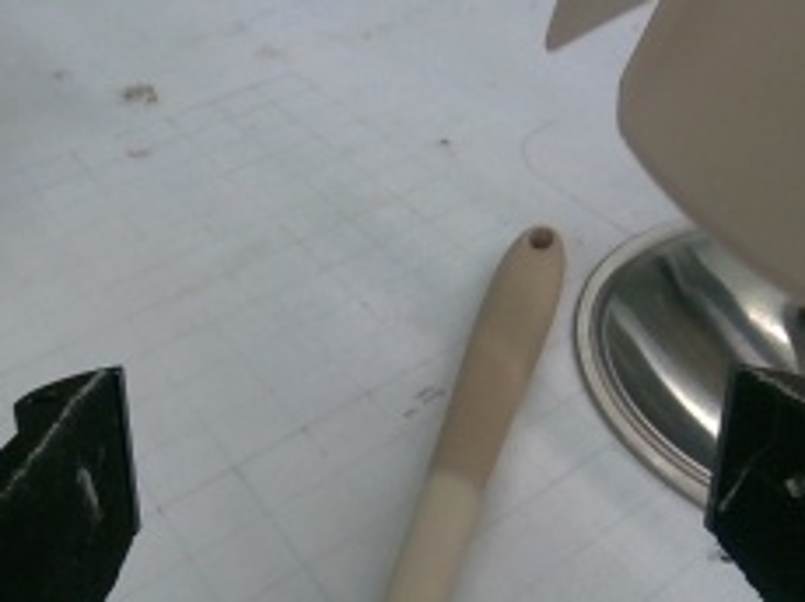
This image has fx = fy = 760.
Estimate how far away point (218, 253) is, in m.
0.292
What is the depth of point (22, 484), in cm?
7.2
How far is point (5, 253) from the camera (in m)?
0.298
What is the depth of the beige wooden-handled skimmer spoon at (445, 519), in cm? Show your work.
Physical size ≈ 1.6 cm
Edges: (415, 509), (475, 530)
Apparent size = √((475 − 415)² + (530 − 509)²) = 64 px
Distance from the camera = focal length × physical size ÷ apparent size = 760 × 1.6 ÷ 64 = 19.0 cm
